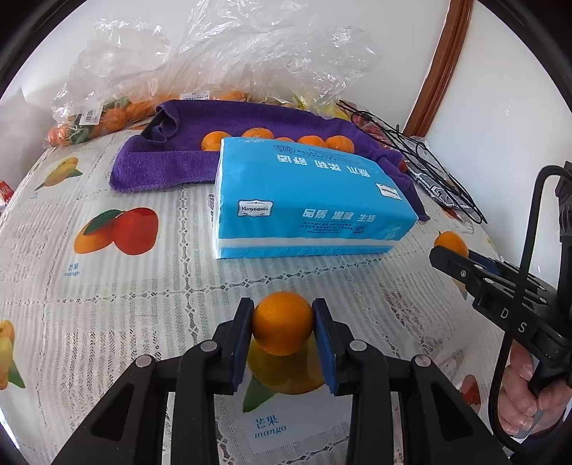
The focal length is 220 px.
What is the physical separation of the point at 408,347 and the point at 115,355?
199mm

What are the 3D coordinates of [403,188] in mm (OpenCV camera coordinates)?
(156, -77, 246)

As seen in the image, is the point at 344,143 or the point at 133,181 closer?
the point at 133,181

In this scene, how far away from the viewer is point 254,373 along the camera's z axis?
106 mm

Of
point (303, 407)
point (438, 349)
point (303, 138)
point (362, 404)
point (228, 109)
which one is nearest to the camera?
point (362, 404)

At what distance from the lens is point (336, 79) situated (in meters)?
0.25

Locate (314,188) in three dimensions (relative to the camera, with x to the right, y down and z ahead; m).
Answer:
(0.020, -0.037, 0.132)

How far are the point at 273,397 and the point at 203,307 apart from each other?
2.67 inches

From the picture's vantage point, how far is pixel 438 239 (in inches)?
5.97

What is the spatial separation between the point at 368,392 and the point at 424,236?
255 millimetres

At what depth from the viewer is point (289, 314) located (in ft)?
0.33

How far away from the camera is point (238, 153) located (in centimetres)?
13.7

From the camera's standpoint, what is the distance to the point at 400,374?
62 millimetres

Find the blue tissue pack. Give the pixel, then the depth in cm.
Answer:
(304, 200), 12.5 cm

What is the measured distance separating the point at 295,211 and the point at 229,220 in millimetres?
38

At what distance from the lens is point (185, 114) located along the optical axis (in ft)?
0.92

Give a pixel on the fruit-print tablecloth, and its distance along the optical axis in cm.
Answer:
[107, 286], 11.4 cm

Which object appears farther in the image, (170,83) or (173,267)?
(170,83)

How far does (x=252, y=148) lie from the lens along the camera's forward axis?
143mm
